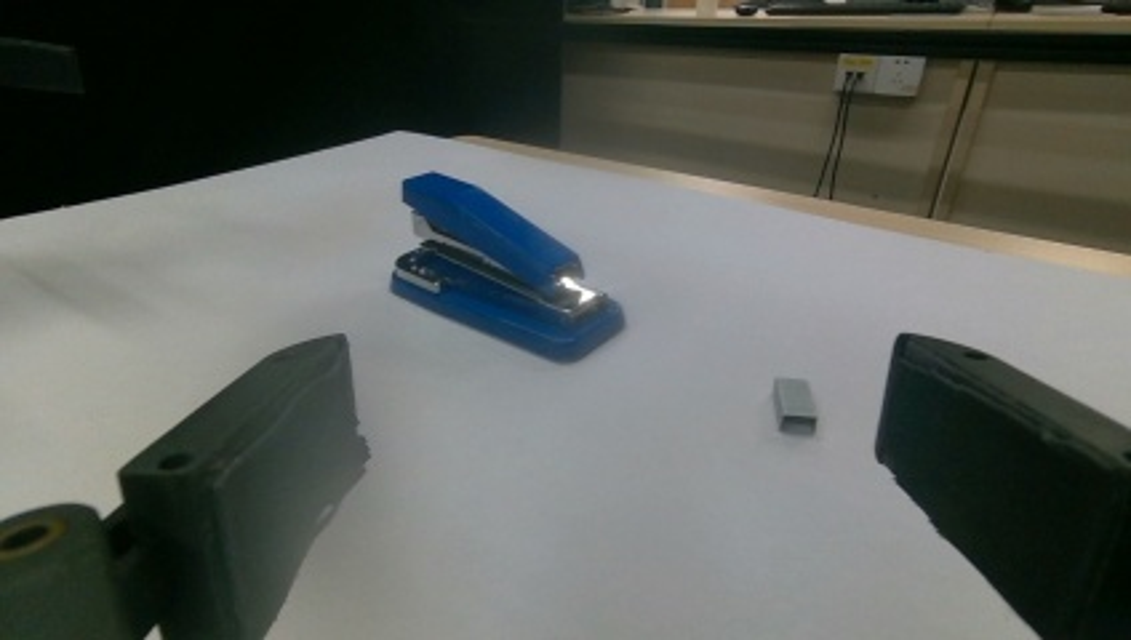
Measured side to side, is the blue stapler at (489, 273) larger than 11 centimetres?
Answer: No
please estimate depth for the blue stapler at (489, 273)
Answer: Around 29.4 centimetres
